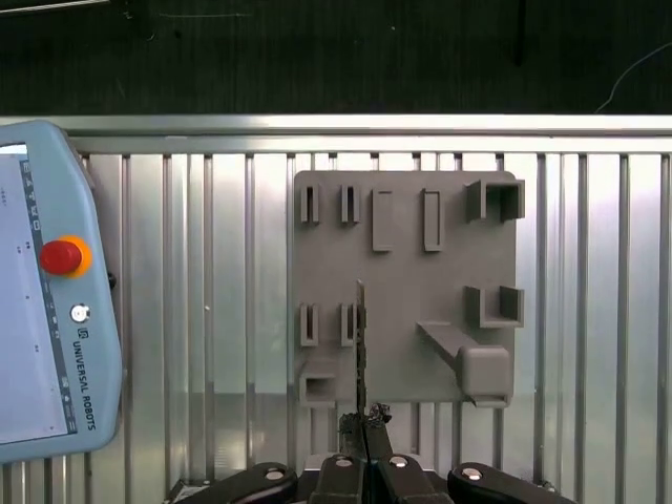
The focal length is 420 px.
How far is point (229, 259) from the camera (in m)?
0.395
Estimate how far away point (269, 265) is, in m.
0.394
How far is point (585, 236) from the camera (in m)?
0.392
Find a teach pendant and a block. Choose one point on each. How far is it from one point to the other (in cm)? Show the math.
Teach pendant: pixel (42, 316), depth: about 36.4 cm
Block: pixel (484, 370), depth: about 25.1 cm
Difference in the image plane: about 34.9 cm
Depth difference = 36.4 - 25.1 = 11.3 cm
Distance = sqrt(difference in the image plane^2 + depth difference^2) = sqrt(34.9^2 + 11.3^2) = 36.7 cm
